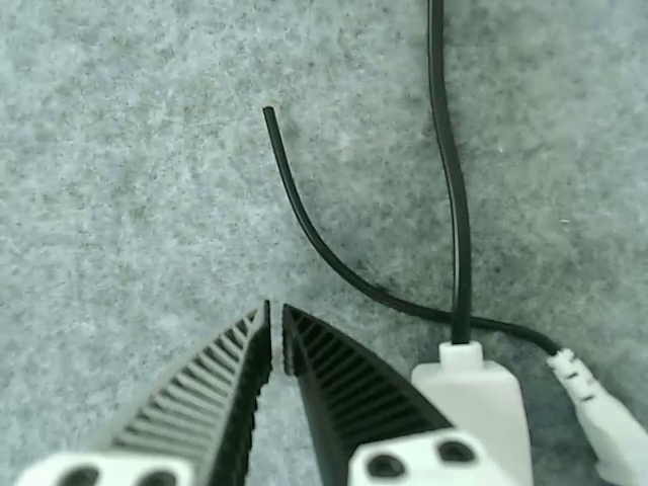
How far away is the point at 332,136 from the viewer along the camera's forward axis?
0.467 feet

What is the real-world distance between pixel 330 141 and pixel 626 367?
0.353ft

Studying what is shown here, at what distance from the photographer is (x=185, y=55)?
0.487 feet

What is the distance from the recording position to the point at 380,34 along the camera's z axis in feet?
0.468

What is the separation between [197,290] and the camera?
14.4 centimetres

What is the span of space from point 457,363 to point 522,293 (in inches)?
1.22

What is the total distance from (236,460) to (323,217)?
2.98 inches

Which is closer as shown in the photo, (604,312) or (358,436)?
(358,436)

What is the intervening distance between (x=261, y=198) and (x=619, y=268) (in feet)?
0.350

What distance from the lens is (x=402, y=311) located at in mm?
136

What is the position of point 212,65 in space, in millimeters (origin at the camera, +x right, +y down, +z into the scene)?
(-32, -55, 148)

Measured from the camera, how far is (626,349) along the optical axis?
132 mm

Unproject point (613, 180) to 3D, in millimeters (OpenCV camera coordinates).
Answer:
(87, -17, 134)

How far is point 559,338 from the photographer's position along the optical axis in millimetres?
133

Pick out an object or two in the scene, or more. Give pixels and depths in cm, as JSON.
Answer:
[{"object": "plug", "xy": [599, 417], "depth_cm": 11.9}]

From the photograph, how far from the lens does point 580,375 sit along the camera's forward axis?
0.404 ft

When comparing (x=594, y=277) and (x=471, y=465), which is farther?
(x=594, y=277)
